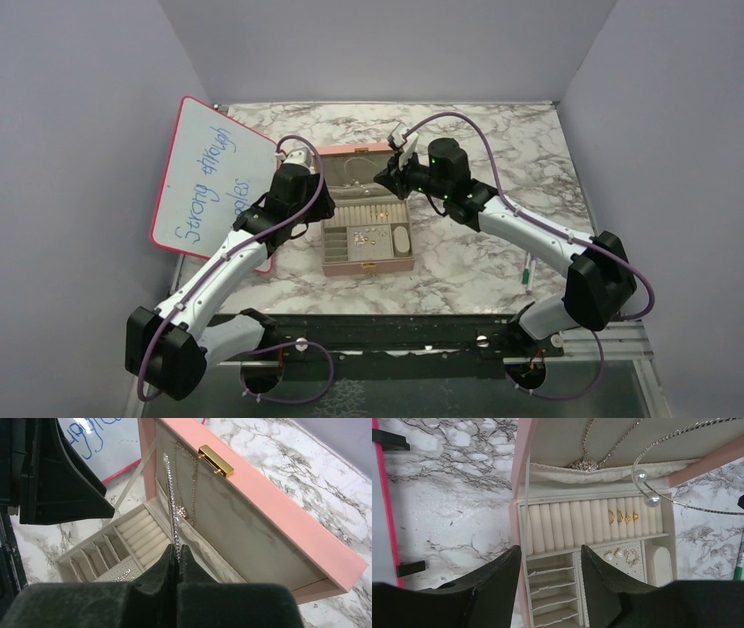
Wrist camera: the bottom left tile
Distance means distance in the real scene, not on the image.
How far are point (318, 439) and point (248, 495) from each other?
0.48 m

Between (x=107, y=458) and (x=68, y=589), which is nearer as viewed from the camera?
(x=68, y=589)

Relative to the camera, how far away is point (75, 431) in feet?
1.18

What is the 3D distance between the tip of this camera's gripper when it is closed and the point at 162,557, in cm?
3.9

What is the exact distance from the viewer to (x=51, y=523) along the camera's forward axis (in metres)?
0.18

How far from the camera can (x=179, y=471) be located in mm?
225

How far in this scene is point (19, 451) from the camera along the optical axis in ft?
0.46

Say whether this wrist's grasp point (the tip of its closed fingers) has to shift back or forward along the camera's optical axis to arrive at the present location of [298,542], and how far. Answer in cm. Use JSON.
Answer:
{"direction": "back", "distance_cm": 3.0}

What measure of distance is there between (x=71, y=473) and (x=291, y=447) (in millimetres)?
484

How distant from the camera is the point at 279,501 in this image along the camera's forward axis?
13.3cm

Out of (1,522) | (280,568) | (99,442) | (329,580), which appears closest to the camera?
(329,580)

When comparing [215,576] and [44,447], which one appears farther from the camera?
[215,576]

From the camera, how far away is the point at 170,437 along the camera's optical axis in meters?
0.20

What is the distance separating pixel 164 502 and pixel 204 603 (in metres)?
0.27

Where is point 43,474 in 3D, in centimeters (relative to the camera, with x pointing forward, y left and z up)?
(15.6, 11.9, 4.2)

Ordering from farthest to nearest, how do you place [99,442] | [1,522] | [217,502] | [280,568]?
[1,522] → [99,442] → [217,502] → [280,568]

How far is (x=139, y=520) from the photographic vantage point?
1.055 feet

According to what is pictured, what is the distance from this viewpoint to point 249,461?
17.67 inches

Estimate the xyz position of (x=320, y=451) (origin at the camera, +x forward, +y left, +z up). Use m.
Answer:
(0.451, -0.320, 0.174)

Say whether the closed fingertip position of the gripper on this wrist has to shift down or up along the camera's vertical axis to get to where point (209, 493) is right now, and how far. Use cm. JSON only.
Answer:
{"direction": "up", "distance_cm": 5.1}

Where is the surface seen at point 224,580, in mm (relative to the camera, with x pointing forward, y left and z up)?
(261, -51, -77)

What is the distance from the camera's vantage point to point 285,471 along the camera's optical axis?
432 millimetres

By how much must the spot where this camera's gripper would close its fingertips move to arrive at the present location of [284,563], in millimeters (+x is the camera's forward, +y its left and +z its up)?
(12, -88, -14)

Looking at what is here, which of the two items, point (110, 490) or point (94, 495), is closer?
point (94, 495)

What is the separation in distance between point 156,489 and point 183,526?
7.9cm

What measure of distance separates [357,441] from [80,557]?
1.965 ft

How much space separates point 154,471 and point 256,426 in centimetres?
36.7
